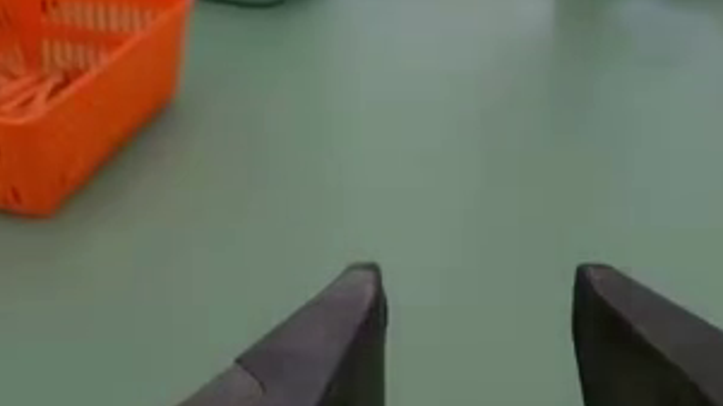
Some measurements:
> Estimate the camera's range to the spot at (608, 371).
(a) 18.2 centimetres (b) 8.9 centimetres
b
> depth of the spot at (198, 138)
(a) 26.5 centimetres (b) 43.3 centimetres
b
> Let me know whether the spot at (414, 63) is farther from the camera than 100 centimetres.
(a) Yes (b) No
b
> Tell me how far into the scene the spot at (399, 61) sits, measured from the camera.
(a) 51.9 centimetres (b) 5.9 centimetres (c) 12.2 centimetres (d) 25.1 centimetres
a
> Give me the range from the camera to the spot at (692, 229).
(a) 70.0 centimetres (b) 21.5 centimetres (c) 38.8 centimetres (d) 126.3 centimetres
c
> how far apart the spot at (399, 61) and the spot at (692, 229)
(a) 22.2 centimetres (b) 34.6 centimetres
a
